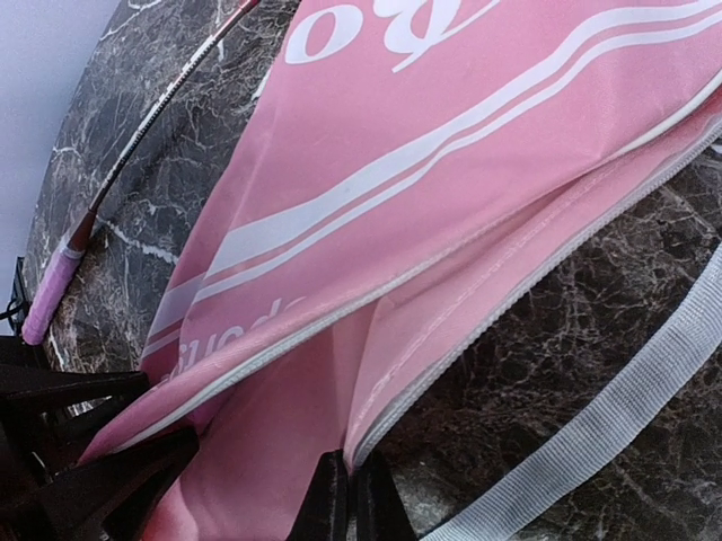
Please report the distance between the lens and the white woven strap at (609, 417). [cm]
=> 8.9cm
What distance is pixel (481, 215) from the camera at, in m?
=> 0.103m
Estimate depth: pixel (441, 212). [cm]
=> 11.1cm
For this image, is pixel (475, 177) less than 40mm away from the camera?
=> no
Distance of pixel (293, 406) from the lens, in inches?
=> 5.2in
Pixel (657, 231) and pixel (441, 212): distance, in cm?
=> 6.7cm
